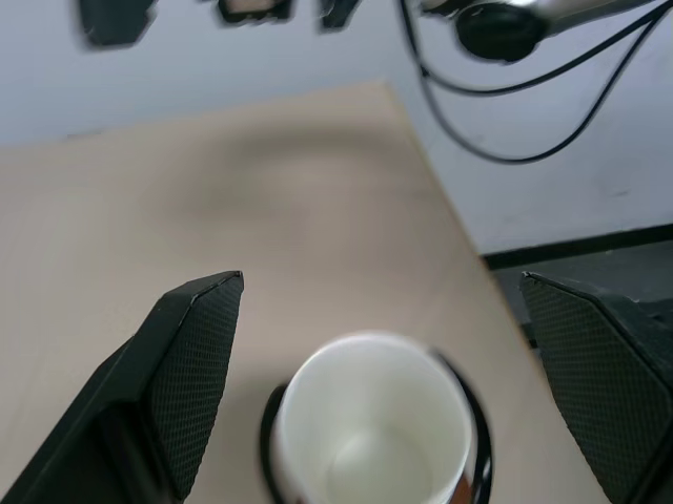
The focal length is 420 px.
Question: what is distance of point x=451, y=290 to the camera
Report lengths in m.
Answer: 0.346 m

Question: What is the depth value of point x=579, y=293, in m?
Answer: 0.079 m

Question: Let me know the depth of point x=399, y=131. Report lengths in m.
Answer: 0.504 m

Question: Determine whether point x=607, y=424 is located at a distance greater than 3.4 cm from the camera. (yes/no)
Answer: yes

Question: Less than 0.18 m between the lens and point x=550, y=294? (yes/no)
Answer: yes

